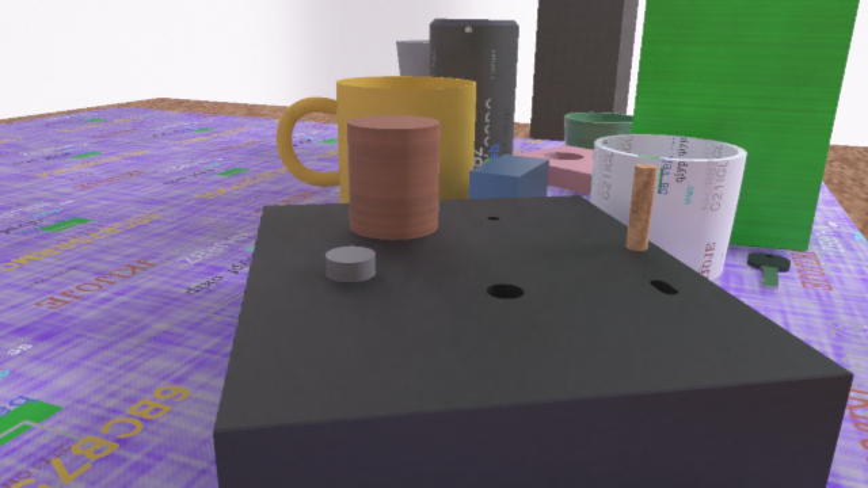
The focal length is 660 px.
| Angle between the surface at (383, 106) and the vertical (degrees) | 0° |
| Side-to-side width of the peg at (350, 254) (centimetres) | 1.6 cm |
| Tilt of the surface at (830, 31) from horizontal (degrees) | 90° |
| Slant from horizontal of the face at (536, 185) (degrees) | 90° |
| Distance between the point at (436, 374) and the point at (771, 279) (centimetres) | 23.4 cm |
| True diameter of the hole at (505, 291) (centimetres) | 1.2 cm |
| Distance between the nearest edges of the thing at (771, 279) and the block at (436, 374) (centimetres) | 8.2 cm |
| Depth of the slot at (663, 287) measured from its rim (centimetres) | 0.3 cm |
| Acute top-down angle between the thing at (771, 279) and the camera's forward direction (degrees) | 25° |
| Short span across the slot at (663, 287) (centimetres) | 0.6 cm |
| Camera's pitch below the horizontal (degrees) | 19° |
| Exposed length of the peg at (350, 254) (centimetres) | 0.7 cm |
